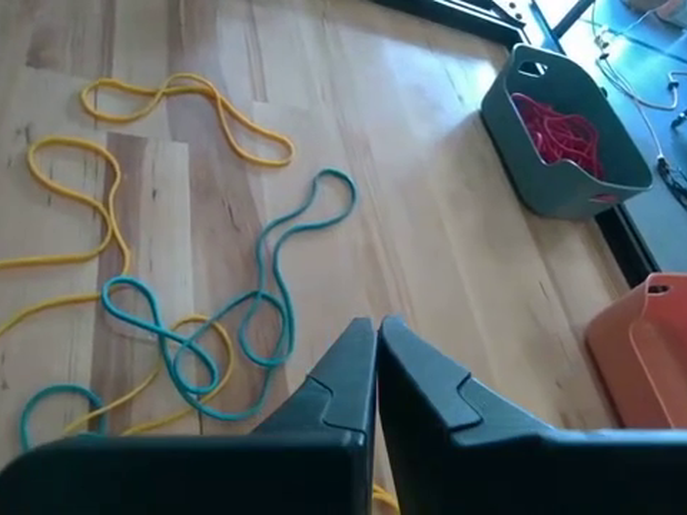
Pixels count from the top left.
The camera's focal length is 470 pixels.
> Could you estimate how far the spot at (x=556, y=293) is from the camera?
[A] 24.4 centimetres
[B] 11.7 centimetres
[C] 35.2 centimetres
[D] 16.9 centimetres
C
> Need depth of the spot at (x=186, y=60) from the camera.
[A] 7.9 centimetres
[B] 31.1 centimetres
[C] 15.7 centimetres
B
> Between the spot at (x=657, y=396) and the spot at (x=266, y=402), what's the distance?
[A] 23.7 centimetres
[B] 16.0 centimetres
A
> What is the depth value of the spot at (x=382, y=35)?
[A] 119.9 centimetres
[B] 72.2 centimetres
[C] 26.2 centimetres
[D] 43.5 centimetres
D
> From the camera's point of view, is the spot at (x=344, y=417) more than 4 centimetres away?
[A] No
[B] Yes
B
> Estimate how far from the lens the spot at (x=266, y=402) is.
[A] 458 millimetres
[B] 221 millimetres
B
